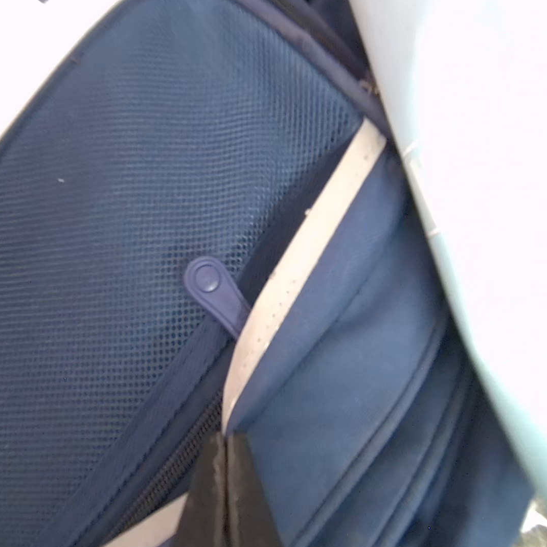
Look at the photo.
[request] Which way, and how far, should the hand shift sideways to be centered on the bag at 9,410? I need it in cm.
[reply] Left: 6.9 cm
[request] Along the direction of approach, how far does the bag at 9,410 lie ahead of the tips? I need it in cm.
[reply] ~1.8 cm
